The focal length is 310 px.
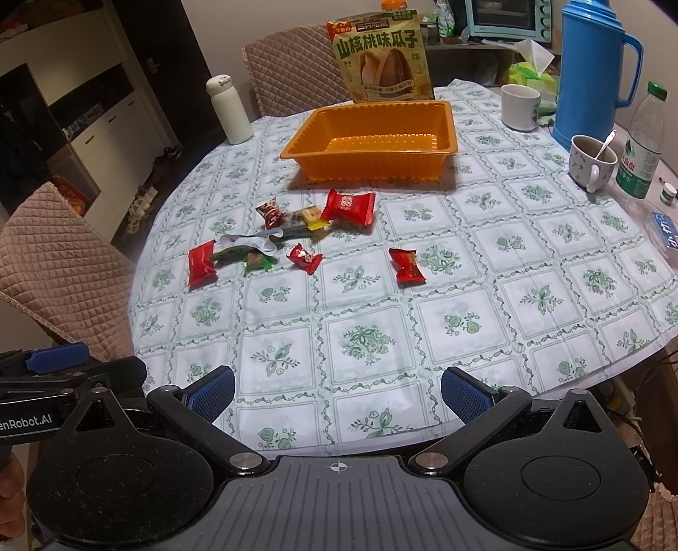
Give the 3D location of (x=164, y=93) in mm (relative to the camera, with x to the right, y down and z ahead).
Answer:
(-1781, -2051, 2413)

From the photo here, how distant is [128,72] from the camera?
6.531 ft

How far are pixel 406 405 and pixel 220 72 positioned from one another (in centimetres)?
165.0

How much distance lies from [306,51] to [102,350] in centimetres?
138.1

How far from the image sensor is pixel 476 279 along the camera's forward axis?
0.34 metres

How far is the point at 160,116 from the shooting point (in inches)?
100.54

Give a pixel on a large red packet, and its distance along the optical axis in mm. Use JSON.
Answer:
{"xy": [348, 207], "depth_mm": 407}

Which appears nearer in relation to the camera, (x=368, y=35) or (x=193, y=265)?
(x=193, y=265)

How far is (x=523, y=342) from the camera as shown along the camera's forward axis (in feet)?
0.94

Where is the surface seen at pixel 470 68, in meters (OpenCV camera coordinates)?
(0.678, -1.150, 1.216)

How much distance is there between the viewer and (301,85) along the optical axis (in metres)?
1.15

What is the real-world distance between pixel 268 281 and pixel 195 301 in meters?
0.12

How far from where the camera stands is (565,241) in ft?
1.12

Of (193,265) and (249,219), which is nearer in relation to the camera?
(193,265)

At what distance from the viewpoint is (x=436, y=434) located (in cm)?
25.7

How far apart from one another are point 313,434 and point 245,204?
1.329ft

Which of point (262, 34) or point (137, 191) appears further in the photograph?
point (137, 191)

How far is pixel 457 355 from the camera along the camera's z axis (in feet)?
0.97

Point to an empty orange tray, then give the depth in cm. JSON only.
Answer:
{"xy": [373, 163], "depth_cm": 45.9}
